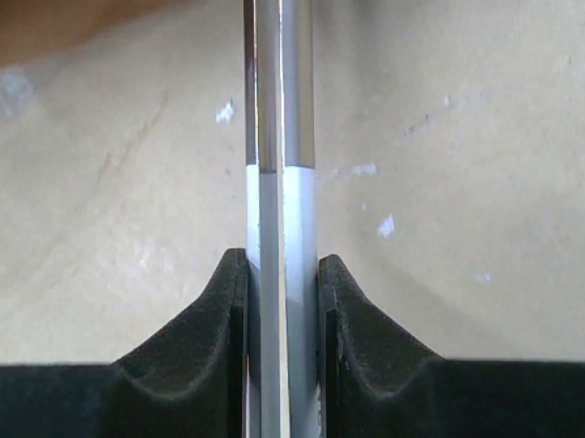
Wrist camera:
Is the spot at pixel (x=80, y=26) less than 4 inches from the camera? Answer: nope
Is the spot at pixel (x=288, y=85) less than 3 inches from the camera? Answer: nope
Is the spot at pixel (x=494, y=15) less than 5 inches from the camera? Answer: nope
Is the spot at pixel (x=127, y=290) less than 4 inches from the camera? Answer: nope
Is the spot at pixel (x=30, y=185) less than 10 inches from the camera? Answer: yep
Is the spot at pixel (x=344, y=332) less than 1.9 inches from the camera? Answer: nope
